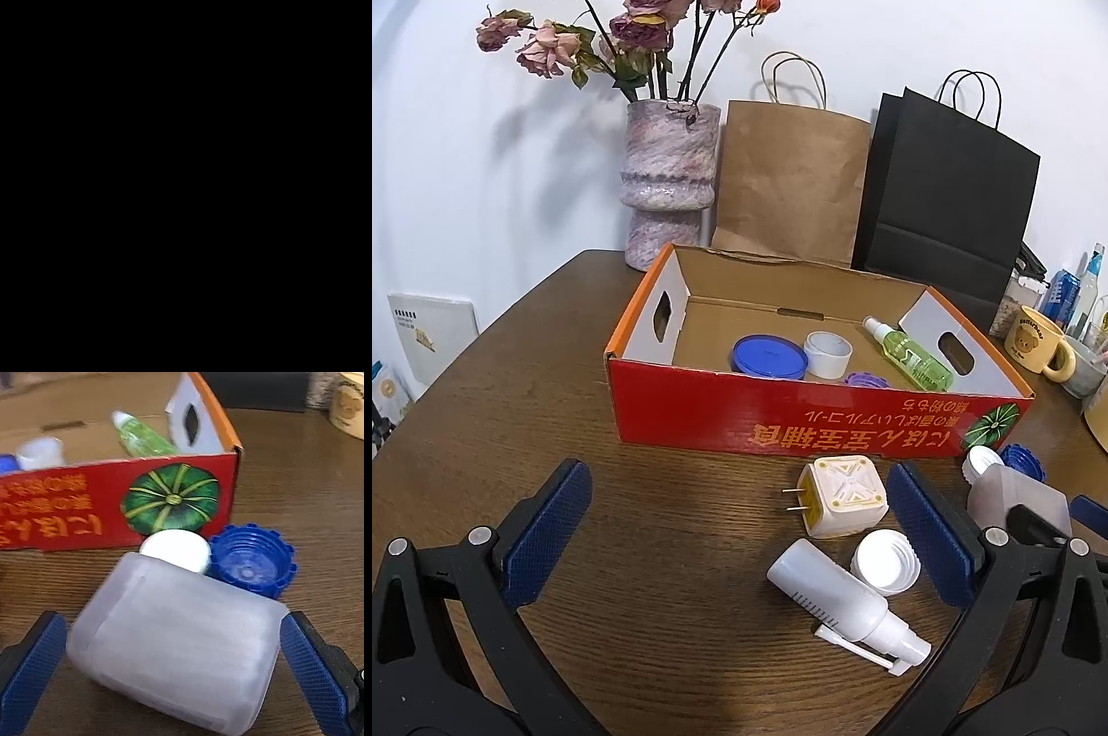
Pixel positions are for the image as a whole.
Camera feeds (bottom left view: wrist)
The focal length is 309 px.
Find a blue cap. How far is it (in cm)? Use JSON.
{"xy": [251, 562], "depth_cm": 17.5}
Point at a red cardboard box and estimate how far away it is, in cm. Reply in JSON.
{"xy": [38, 514], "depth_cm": 17.7}
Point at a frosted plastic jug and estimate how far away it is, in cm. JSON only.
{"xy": [178, 640], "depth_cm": 11.6}
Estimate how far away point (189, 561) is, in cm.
17.3
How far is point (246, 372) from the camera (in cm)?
36.7
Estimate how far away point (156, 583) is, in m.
0.136
